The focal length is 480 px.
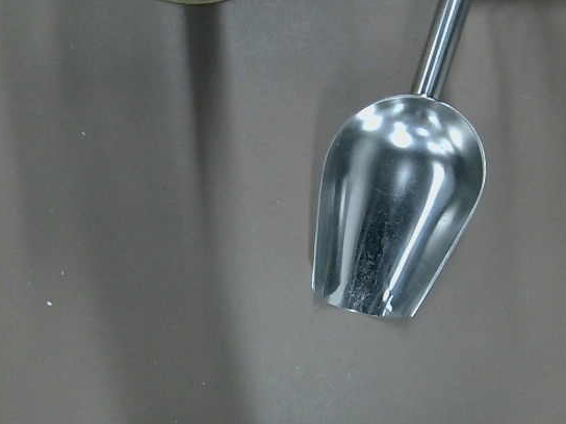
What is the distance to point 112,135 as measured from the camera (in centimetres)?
32.8

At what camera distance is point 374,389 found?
336mm

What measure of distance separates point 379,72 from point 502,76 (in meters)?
0.084

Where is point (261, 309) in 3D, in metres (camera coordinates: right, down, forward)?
(-0.015, 0.068, 0.333)

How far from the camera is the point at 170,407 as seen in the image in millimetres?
337

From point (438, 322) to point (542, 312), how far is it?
74mm

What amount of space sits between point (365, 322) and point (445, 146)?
13.2 cm

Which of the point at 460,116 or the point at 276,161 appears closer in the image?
the point at 460,116

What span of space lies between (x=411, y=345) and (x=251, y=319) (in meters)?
0.114

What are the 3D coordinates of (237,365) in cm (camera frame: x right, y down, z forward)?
(-3.2, 10.7, 33.5)

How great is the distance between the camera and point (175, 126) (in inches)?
12.90

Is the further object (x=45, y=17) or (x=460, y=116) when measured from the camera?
(x=45, y=17)

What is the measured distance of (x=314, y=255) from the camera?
320mm

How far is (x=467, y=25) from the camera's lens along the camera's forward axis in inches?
12.71

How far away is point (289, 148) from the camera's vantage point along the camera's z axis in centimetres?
32.8

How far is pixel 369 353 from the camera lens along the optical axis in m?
0.334

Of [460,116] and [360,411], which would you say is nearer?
[460,116]

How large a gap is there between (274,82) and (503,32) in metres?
0.158

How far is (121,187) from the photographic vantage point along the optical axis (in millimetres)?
330

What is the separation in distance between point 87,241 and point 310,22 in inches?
8.33

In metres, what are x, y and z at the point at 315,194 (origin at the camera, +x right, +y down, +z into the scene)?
(0.023, -0.012, 0.331)
